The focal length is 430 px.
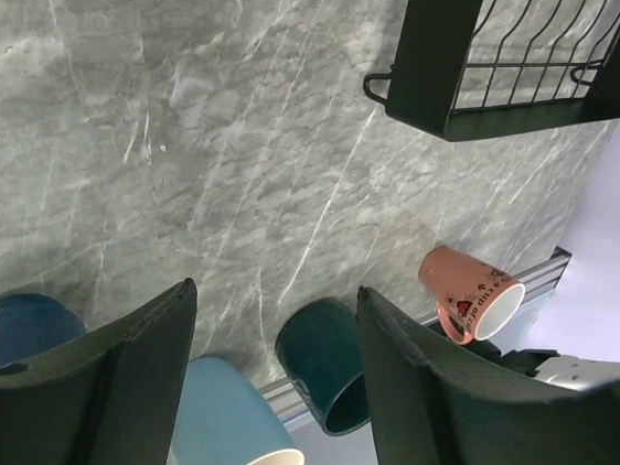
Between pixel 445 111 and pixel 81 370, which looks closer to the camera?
pixel 81 370

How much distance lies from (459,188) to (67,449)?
42.1 cm

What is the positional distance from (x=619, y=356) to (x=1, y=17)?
0.864 metres

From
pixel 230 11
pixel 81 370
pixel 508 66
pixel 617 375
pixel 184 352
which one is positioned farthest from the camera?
pixel 617 375

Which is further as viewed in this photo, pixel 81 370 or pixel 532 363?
pixel 532 363

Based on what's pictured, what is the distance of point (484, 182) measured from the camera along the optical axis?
45.6cm

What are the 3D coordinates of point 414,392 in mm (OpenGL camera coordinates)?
(20, -31, -83)

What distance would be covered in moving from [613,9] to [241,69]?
1.291ft

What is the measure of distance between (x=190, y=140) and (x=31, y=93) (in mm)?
81

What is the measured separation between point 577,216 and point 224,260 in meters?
0.625

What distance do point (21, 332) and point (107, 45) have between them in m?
0.143

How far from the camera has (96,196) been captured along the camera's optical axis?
23.3 centimetres

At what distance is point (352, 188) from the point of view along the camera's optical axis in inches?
13.64

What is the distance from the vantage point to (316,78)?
0.907ft

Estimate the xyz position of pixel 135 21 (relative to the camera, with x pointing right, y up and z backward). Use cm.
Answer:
(-8.3, 10.1, -20.3)

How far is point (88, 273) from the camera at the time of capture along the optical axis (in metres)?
0.253

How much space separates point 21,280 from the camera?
23.2 centimetres

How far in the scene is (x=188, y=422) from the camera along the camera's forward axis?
0.298 m

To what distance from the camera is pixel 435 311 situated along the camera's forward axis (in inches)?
21.55

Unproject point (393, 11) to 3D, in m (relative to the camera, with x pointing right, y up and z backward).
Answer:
(0.054, 0.143, -0.284)

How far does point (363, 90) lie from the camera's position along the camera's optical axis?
11.93 inches

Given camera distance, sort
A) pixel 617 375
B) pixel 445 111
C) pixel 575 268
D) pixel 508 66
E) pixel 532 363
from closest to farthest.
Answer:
pixel 445 111, pixel 508 66, pixel 617 375, pixel 532 363, pixel 575 268

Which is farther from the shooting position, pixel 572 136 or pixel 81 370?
pixel 572 136
